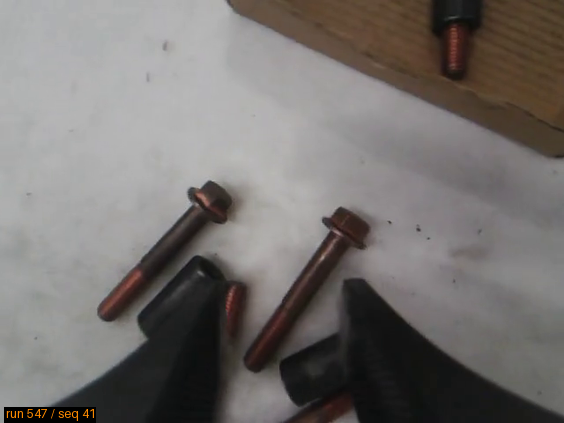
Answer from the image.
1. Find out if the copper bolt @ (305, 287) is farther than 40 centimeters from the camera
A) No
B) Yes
A) No
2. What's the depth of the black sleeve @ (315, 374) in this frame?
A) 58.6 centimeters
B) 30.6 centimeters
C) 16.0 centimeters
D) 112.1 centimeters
C) 16.0 centimeters
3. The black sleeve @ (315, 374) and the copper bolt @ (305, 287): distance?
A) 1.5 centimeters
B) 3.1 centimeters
B) 3.1 centimeters
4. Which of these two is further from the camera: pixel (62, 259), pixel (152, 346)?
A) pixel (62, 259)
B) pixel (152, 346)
A) pixel (62, 259)
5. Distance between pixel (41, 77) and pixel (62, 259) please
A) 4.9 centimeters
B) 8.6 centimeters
B) 8.6 centimeters
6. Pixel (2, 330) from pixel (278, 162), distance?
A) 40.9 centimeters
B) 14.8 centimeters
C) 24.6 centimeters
B) 14.8 centimeters
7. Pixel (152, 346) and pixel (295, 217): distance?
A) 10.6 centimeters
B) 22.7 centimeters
A) 10.6 centimeters
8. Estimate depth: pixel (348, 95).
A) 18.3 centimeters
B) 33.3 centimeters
A) 18.3 centimeters
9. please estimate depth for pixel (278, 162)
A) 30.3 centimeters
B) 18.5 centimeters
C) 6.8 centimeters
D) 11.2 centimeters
B) 18.5 centimeters
